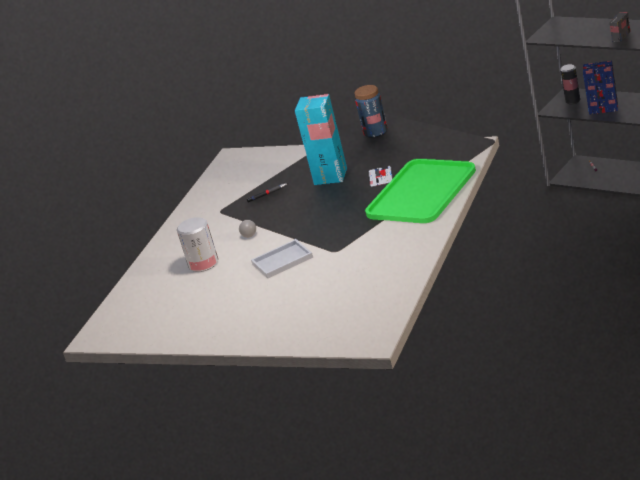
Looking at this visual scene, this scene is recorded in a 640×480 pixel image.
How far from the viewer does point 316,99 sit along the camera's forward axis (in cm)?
356.4

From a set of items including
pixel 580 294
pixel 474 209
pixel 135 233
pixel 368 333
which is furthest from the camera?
pixel 135 233

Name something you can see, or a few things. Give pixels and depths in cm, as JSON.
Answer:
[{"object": "can", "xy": [197, 244], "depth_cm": 335.6}]

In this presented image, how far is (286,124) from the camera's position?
6.22 meters

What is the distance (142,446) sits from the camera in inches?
175.00

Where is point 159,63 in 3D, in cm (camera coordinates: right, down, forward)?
(-79.4, -87.4, 717.2)

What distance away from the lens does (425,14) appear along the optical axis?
6933mm

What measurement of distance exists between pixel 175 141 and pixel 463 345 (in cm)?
223.9

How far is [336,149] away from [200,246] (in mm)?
461

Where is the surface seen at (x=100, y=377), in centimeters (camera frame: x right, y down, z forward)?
(-73.2, 45.9, 483.4)

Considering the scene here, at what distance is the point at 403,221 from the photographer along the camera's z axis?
3379mm

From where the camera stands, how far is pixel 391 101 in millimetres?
6178

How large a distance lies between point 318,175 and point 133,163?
2733 mm

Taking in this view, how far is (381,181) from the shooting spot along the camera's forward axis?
3575 millimetres

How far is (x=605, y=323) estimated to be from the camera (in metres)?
4.45

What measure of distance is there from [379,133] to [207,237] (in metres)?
0.65

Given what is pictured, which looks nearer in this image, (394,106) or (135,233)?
(135,233)

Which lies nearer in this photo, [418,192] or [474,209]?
[418,192]
